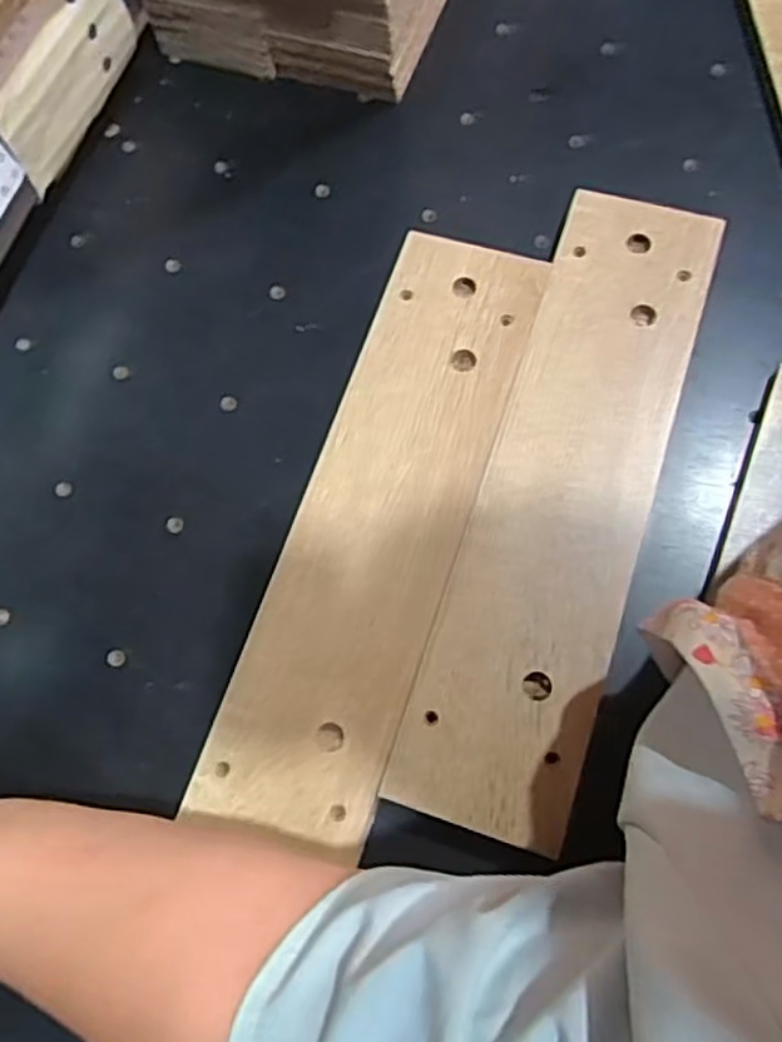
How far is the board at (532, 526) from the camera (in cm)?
45.0
